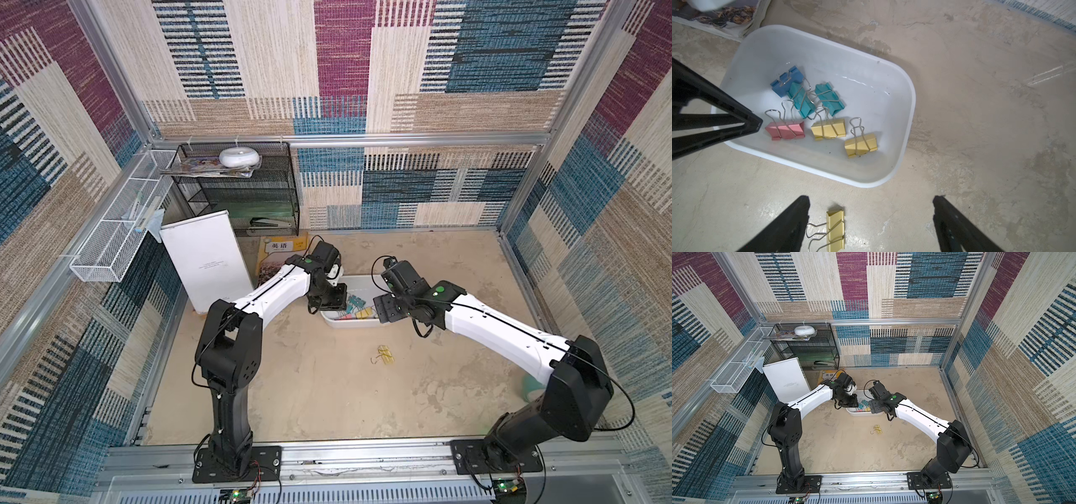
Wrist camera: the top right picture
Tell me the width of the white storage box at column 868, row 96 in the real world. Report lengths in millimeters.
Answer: Close to 165 mm.
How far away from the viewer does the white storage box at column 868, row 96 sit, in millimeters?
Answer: Close to 261 mm.
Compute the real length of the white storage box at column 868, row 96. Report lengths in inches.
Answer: Around 9.8 in long.
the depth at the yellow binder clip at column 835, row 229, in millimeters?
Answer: Roughly 214 mm from the viewpoint.
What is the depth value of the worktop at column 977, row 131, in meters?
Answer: Close to 0.272 m.
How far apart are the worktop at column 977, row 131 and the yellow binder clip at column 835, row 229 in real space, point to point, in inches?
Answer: I get 11.7 in.
